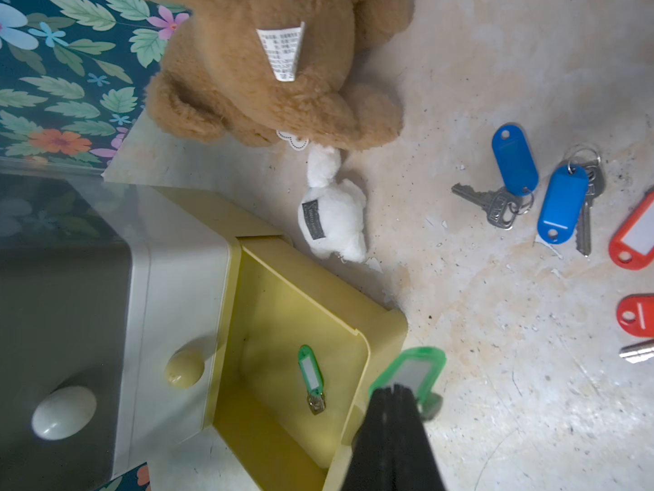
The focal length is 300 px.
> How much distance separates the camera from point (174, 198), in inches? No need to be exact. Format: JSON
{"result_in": 15}
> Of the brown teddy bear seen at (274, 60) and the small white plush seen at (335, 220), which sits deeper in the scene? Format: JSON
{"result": "small white plush"}
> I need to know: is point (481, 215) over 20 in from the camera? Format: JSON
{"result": false}
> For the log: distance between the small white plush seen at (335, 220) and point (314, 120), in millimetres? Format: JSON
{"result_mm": 82}
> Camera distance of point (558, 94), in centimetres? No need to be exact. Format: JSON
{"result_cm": 17}
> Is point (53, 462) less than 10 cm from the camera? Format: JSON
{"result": false}
